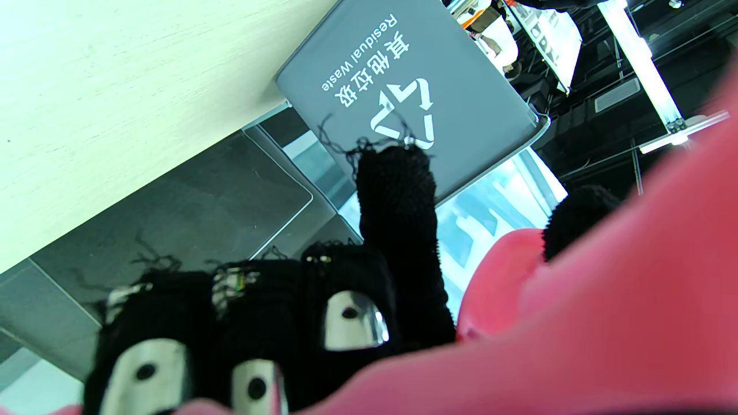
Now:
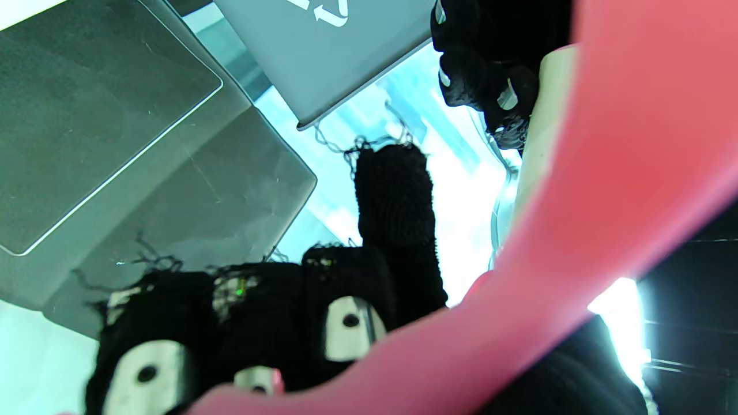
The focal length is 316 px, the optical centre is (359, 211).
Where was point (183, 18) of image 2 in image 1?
[283, 149]
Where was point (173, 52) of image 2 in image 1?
[275, 175]
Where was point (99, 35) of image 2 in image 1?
[222, 168]
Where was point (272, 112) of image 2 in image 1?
[352, 216]
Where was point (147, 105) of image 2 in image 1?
[253, 221]
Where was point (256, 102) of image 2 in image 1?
[339, 210]
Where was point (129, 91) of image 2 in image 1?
[241, 211]
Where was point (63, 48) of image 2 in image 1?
[196, 181]
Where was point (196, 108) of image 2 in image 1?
[292, 219]
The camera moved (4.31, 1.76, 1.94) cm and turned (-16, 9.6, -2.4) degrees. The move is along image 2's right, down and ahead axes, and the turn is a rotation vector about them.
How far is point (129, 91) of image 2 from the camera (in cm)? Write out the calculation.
Match in image 1: (241, 211)
Lens distortion: small
Without the rotation = (241, 211) rotated by (16, -9.6, 2.4) degrees = (171, 109)
Parallax in x = 171 - 129 = 42 px
Pixels from centre = 171 - 359 = -188 px
Depth = (focal length · move right - pixels from centre · move ahead) / parallax = (316 · 4.31 - (-188) · 1.94) / 42 = (1361.96 - (-364.72)) / 42 = 1726.68 / 42 = 41.1 cm
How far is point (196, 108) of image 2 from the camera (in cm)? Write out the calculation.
Match in image 1: (292, 219)
Lens distortion: small
Without the rotation = (292, 219) rotated by (16, -9.6, 2.4) degrees = (232, 122)
Parallax in x = 232 - 196 = 36 px
Pixels from centre = 232 - 359 = -127 px
Depth = (focal length · move right - pixels from centre · move ahead) / parallax = (316 · 4.31 - (-127) · 1.94) / 36 = (1361.96 - (-246.38)) / 36 = 1608.34 / 36 = 44.7 cm
